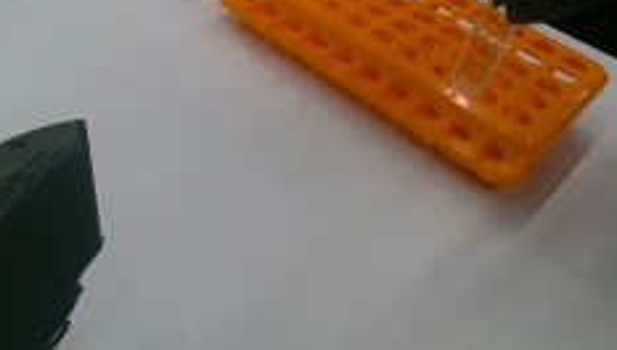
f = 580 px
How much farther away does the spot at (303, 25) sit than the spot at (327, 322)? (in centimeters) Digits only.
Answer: 13.0
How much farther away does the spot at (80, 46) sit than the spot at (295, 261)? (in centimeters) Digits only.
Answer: 8.6
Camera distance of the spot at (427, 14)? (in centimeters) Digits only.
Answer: 36.9
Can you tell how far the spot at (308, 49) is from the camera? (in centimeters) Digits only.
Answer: 36.6
